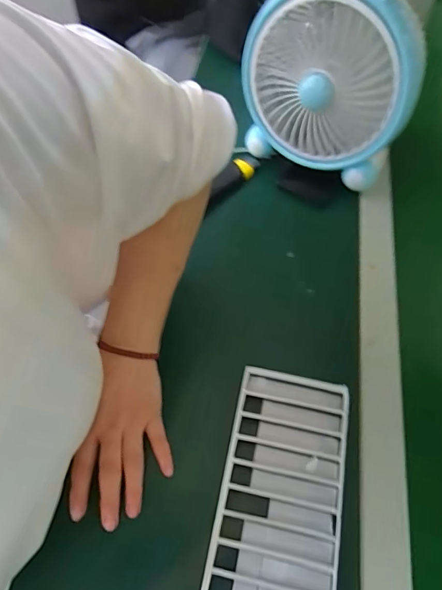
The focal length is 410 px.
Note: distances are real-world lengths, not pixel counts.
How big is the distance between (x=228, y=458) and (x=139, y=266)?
205mm

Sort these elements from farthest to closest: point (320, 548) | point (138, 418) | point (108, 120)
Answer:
point (138, 418) → point (320, 548) → point (108, 120)

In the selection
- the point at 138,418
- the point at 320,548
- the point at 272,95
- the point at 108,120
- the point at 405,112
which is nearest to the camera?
the point at 108,120

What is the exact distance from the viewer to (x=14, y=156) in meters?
0.218

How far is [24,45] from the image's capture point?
215mm

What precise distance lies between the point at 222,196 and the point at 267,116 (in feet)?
0.397

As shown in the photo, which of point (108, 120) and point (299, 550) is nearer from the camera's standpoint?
point (108, 120)

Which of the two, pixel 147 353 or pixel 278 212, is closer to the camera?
pixel 147 353

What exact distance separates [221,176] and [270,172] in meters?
0.073

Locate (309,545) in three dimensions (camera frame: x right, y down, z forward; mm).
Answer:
(78, 220, 345)

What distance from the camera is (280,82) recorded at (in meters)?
0.543

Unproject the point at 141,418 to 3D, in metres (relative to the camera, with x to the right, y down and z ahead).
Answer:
(-0.078, 0.122, 0.396)

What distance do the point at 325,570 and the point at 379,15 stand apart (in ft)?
1.778

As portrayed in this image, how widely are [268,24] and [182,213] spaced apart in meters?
0.286

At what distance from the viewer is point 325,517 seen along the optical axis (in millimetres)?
356

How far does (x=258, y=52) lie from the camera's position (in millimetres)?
551

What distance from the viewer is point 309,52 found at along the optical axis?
1.626ft

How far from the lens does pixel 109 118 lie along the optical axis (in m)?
0.266

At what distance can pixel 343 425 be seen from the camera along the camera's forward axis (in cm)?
40.5

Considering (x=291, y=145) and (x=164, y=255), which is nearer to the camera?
(x=164, y=255)

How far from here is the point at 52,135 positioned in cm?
23.6

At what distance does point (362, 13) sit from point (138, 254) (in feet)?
1.114

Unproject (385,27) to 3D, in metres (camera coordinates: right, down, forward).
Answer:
(0.176, -0.282, 0.460)
